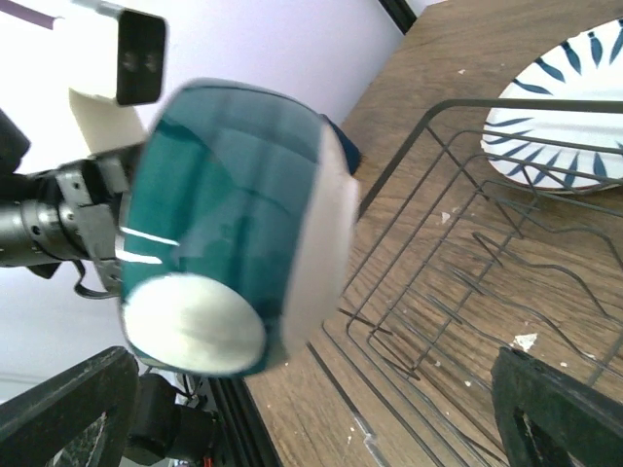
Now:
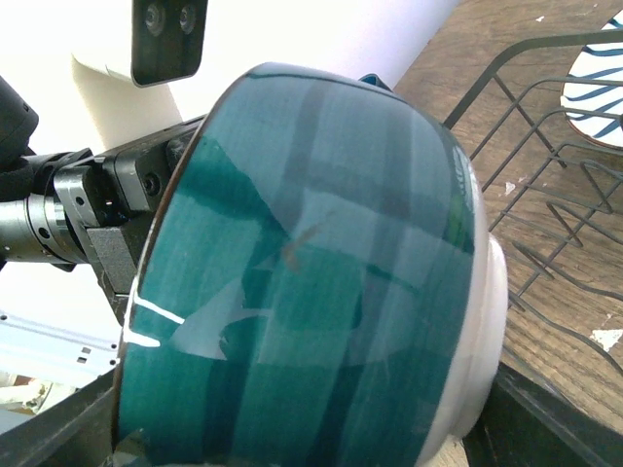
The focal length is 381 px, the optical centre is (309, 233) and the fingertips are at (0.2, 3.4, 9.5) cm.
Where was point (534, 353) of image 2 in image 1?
[472, 359]
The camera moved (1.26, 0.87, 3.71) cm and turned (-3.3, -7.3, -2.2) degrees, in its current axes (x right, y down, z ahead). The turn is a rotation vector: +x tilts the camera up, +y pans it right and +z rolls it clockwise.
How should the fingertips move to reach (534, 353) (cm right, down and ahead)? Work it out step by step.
Same point in image 1: (472, 359)
Lens distortion: small, but there's too little parallax to triangulate reliably
Depth by eye ≈ 27.4 cm
Right of the camera ≈ 16.4 cm
Down from the camera ≈ 8.8 cm
Offset = (right, down, depth) - fingertips = (16.4, 8.8, 27.4) - (0.2, 3.4, 9.5) = (16.2, 5.4, 17.9) cm
Is that point where the fingertips would close? no
